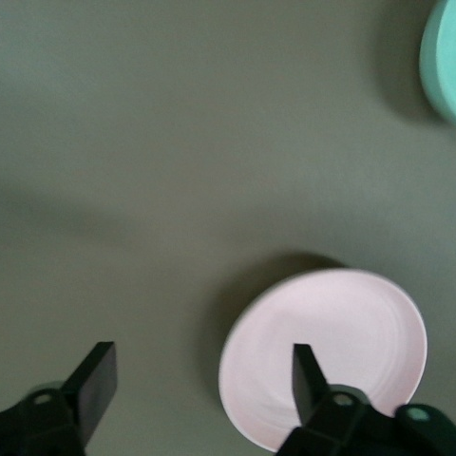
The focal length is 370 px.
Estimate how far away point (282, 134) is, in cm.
31.4
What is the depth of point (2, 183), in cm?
29.5
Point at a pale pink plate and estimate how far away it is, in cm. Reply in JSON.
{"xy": [361, 323], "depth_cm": 35.0}
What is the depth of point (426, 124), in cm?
32.8
